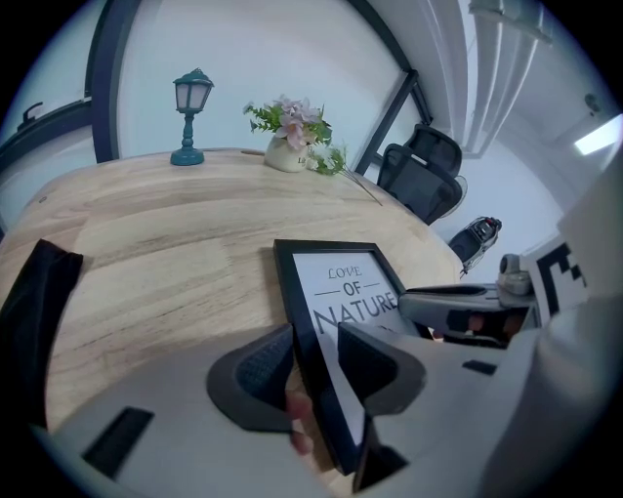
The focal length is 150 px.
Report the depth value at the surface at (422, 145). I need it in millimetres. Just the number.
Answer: 526
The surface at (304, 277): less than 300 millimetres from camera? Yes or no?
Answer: yes
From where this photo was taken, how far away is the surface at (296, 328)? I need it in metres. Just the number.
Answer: 0.107
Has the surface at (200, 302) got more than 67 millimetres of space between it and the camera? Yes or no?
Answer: yes
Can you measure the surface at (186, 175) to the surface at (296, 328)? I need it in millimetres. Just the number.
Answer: 300
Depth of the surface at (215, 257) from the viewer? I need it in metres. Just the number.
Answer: 0.125
